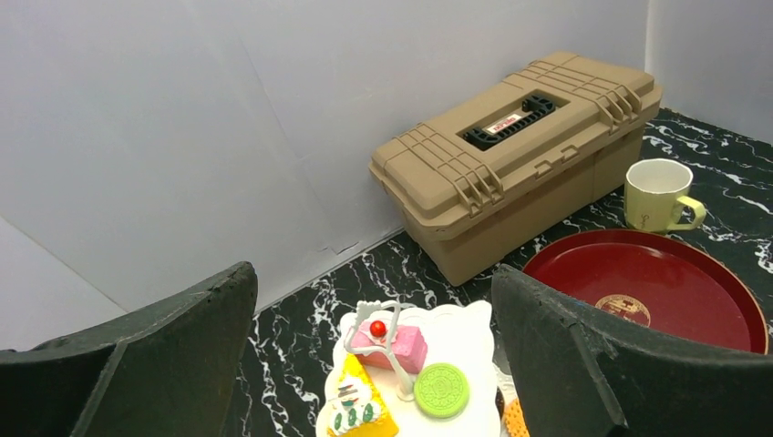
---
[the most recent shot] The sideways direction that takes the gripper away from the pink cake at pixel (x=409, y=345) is left.
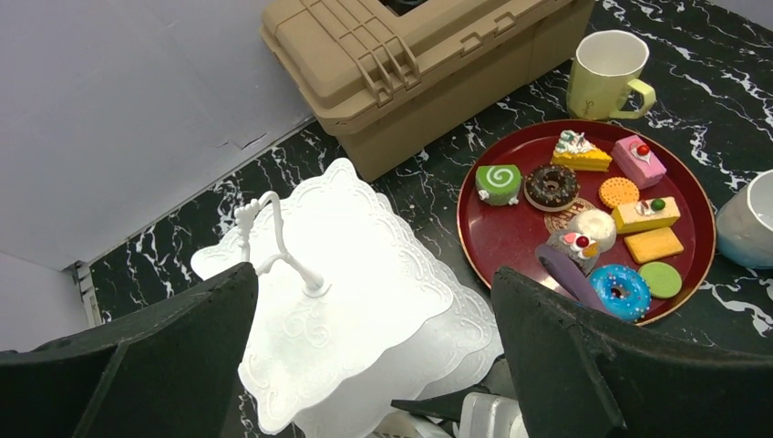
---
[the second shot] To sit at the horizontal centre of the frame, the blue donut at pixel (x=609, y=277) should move left.
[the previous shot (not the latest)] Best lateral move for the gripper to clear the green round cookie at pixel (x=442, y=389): left.
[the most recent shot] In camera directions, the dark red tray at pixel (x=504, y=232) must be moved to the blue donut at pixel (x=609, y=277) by 98 millimetres right, 51 millimetres down and 85 millimetres back.
